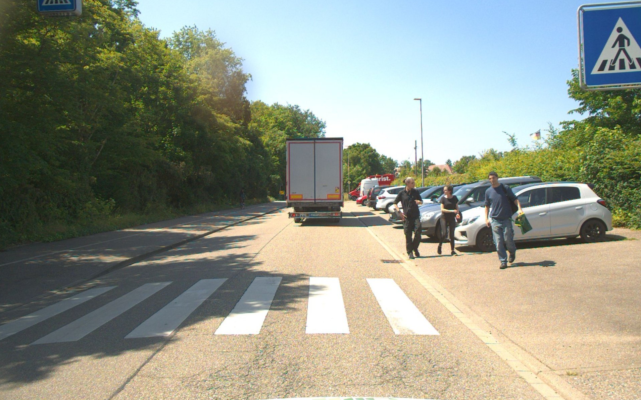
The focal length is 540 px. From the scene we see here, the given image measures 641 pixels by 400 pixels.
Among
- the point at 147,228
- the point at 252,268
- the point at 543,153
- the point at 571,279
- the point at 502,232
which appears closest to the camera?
the point at 571,279

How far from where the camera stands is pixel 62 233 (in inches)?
762

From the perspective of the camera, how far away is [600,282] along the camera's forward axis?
8152 millimetres

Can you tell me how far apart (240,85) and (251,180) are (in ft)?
36.2

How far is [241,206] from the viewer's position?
169 ft

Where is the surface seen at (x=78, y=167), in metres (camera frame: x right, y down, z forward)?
(-11.65, -1.50, 26.13)

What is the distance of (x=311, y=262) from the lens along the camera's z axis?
12.1 metres

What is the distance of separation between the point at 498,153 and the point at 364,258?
20860 mm

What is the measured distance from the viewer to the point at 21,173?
58.1ft

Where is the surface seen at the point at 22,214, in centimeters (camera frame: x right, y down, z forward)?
(-1026, 49, 1876)

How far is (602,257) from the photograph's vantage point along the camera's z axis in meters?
10.3

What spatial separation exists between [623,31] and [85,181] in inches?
1006

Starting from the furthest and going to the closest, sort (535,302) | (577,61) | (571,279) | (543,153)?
(543,153), (571,279), (535,302), (577,61)

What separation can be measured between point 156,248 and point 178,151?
22.5 meters

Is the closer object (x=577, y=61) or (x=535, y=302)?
(x=577, y=61)

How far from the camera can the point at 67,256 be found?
1413 cm

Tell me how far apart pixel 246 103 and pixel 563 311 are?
2680 inches

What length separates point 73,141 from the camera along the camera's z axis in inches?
983

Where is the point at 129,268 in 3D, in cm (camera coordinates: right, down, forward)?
(-444, 152, 1262)

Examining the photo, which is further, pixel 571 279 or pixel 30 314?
pixel 571 279

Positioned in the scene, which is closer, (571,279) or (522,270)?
(571,279)

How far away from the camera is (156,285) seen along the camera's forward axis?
31.7ft

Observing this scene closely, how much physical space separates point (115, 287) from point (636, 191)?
13.4 meters
